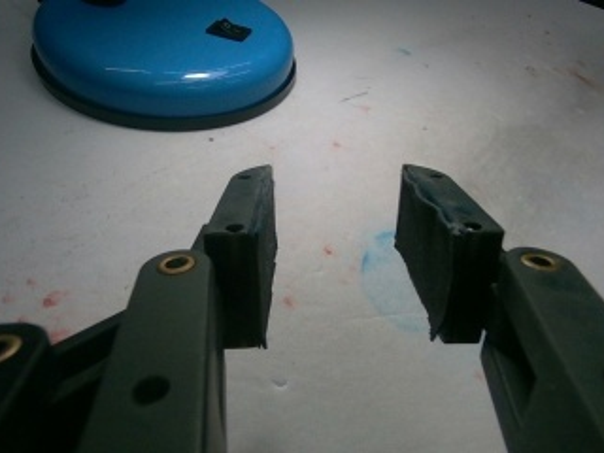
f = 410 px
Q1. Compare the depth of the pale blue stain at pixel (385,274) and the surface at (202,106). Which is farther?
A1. surface at (202,106)

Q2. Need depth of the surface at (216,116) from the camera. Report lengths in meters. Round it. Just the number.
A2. 0.21

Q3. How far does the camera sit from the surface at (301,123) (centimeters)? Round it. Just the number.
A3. 22

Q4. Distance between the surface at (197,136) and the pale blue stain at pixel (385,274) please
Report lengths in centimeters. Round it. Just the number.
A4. 11

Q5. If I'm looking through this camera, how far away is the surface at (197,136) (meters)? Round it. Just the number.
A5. 0.20

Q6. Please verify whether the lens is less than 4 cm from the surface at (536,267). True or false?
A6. False.

